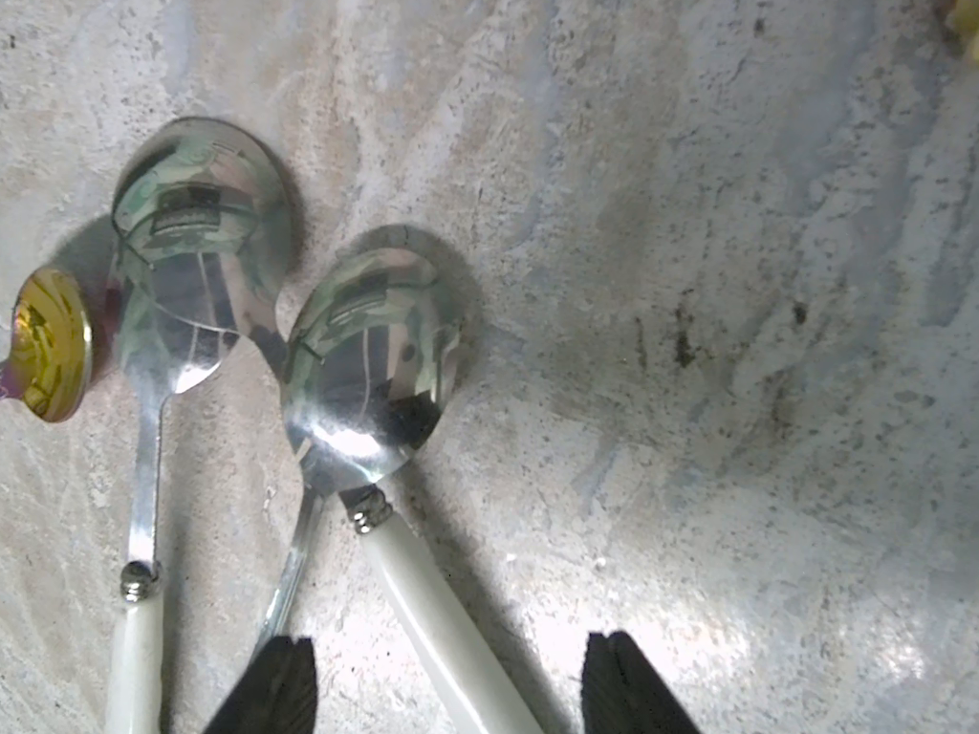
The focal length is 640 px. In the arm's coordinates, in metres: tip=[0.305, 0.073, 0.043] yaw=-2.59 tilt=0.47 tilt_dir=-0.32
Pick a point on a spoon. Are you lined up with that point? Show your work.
Spoon: pixel (378, 330)
Where the gripper would land: (497, 543)
Offset right in the picture ~ -0.021 m
Offset up in the picture ~ 0.042 m
Picture right, in the arm's axes = (cos(yaw), sin(yaw)) = (cos(-2.59), sin(-2.59)) = (-0.852, -0.524)
Picture up, in the arm's axes = (-sin(yaw), cos(yaw)) = (0.524, -0.852)
Move = offset right * picture right + offset up * picture up = -0.021 * (-0.852, -0.524) + 0.042 * (0.524, -0.852) = (0.040, -0.025) m
Target = tip + move = (0.305, 0.073) + (0.040, -0.025) = (0.345, 0.048) m
Length of the move = sqrt(0.040**2 + (-0.025)**2) = 0.047 m
Lined up (within 0.02 m)? 0.047 >= 0.02, so no
